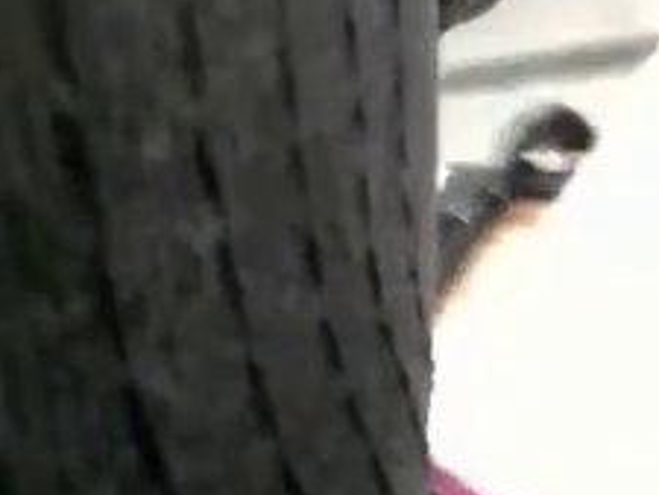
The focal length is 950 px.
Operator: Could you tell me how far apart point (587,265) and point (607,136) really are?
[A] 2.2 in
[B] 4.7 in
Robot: B
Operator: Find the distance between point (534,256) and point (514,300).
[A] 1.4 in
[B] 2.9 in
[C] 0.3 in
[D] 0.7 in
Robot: A
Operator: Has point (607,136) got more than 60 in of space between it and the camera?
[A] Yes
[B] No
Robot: B
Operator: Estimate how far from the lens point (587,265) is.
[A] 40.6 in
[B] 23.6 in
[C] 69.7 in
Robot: B
